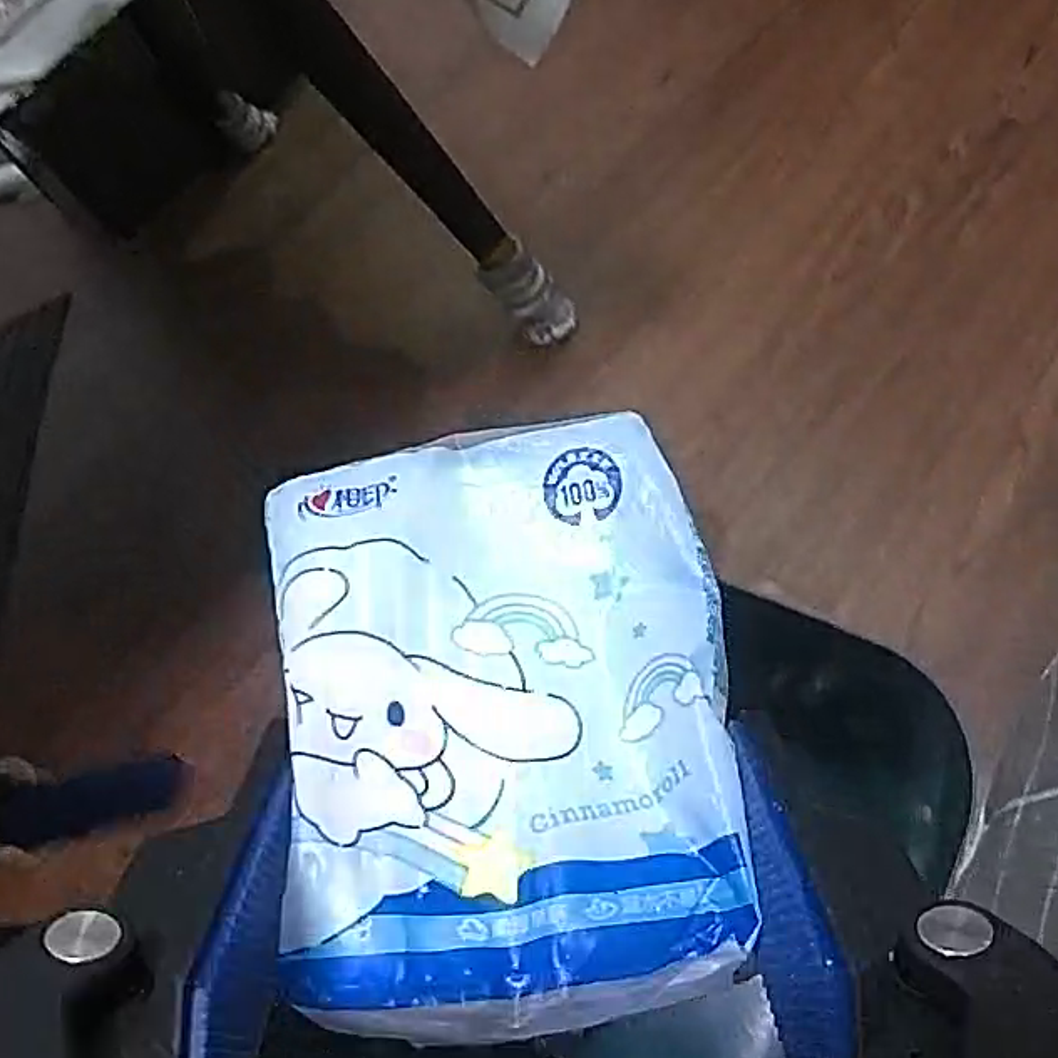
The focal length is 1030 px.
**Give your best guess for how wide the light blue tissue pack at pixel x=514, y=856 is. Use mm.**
About 49 mm, judging by the image.

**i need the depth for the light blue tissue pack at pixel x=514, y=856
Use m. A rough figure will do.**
0.10 m or so.

